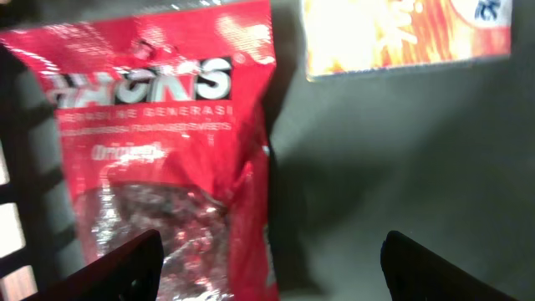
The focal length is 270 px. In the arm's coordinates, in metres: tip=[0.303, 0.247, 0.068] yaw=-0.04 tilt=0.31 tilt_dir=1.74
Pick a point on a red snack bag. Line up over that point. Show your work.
Red snack bag: pixel (153, 79)
Spot straight below the gripper: (274, 201)
Error right in the image: about -0.052 m
Error up in the image: about 0.061 m
Image right, in the arm's axes = (cos(yaw), sin(yaw)) = (cos(-0.04), sin(-0.04)) = (0.999, -0.040)
Image up, in the arm's axes = (-sin(yaw), cos(yaw)) = (0.040, 0.999)
Move = error right * image right + error up * image up = -0.052 * (0.999, -0.040) + 0.061 * (0.040, 0.999) = (-0.050, 0.063) m
New position = tip + move = (0.303, 0.247) + (-0.050, 0.063) = (0.253, 0.310) m
Length of the move = sqrt((-0.050)^2 + 0.063^2) = 0.080 m
Lined up before the move (within 0.02 m)? 0.080 >= 0.02, so no
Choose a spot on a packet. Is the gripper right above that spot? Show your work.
Packet: pixel (370, 36)
Spot straight below the gripper: (274, 201)
Error right in the image: about 0.036 m
Error up in the image: about 0.076 m
Image right, in the arm's axes = (cos(yaw), sin(yaw)) = (cos(-0.04), sin(-0.04)) = (0.999, -0.040)
Image up, in the arm's axes = (-sin(yaw), cos(yaw)) = (0.040, 0.999)
Move = error right * image right + error up * image up = 0.036 * (0.999, -0.040) + 0.076 * (0.040, 0.999) = (0.039, 0.074) m
New position = tip + move = (0.303, 0.247) + (0.039, 0.074) = (0.342, 0.321) m
Length of the move = sqrt(0.039^2 + 0.074^2) = 0.084 m
Lined up (within 0.02 m)? 0.084 >= 0.02, so no
